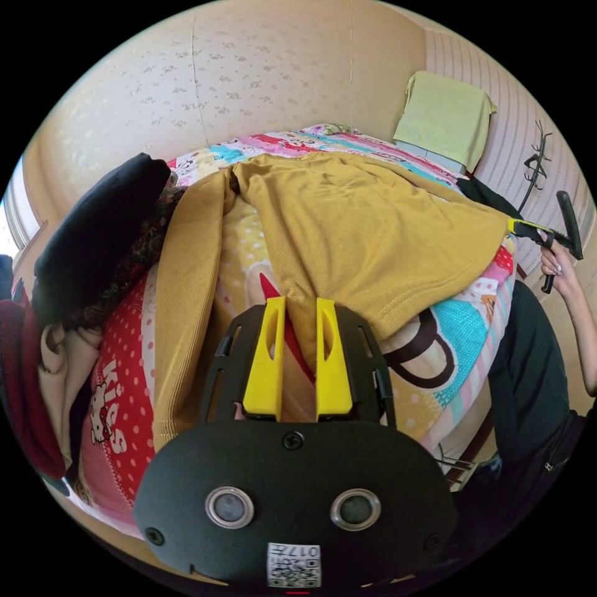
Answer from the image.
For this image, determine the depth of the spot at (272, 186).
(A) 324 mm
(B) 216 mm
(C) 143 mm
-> A
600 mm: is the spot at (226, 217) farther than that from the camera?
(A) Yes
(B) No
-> B
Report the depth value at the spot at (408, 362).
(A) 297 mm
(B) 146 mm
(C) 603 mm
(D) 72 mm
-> B
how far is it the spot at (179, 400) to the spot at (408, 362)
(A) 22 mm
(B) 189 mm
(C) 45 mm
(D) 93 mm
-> B
